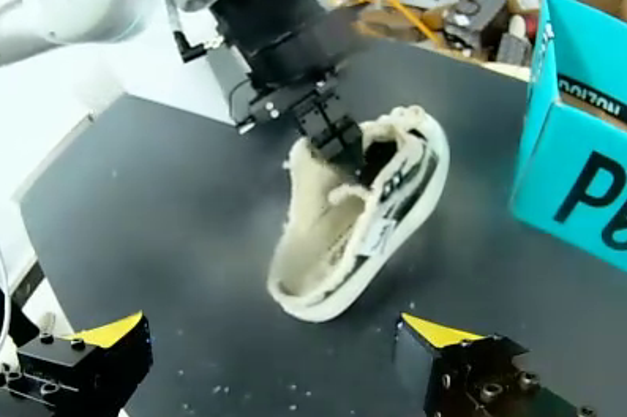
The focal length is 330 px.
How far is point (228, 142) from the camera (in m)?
0.480
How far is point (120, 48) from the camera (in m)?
0.527
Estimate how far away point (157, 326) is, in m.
0.339
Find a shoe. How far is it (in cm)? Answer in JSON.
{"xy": [360, 226], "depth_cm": 26.2}
